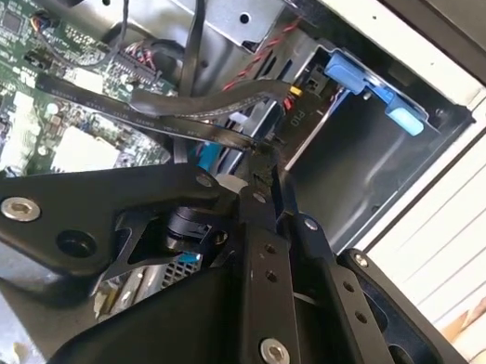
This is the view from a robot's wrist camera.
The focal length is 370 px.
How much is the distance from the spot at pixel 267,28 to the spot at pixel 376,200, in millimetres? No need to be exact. ~105 mm.
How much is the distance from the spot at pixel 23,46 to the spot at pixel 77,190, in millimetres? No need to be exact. ~250 mm.
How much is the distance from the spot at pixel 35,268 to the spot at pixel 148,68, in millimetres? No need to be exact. ~236 mm.
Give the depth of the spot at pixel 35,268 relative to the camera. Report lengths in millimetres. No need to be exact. ~65 mm.
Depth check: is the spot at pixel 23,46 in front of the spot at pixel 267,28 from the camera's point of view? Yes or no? No.
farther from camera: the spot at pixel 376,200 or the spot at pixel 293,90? The spot at pixel 376,200.
